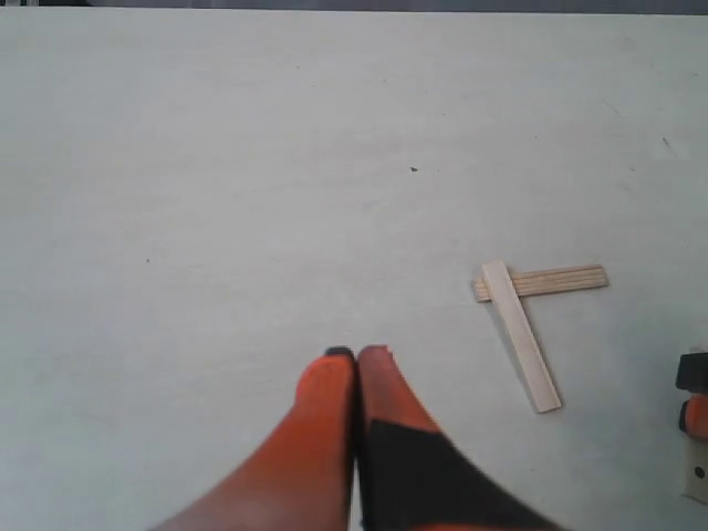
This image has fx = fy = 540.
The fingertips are 24.2 centimetres off the table.
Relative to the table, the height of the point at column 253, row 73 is 0.0 centimetres.
